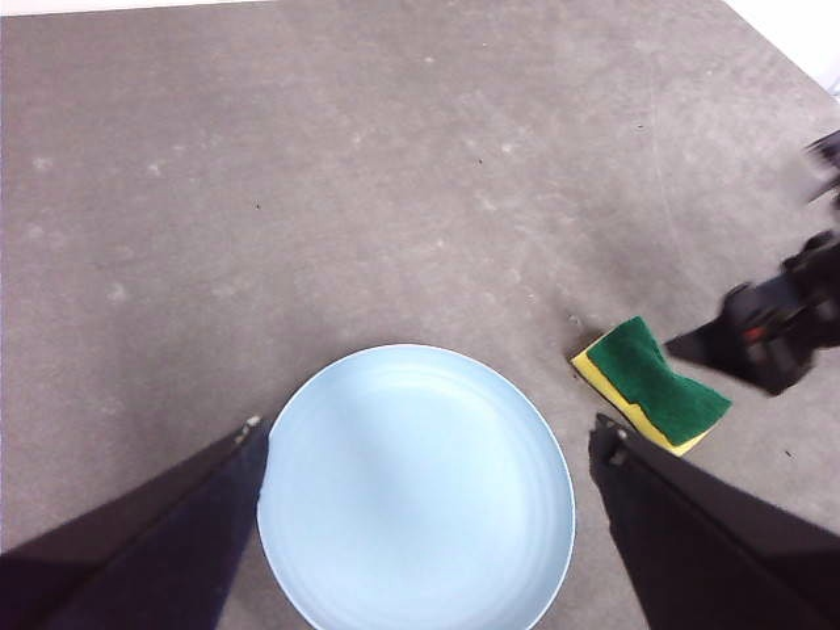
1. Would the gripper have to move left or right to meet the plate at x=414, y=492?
With respect to the fingers, the plate is located on the left.
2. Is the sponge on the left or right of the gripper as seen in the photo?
From the hand's current position, the sponge is to the right.
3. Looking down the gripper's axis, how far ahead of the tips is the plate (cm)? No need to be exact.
The approach-axis offset between the TCP and the plate is 21 cm.
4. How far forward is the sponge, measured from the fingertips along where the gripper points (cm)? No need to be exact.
Only counting the approach direction, the sponge is forward of the fingertip plane by 30 cm.
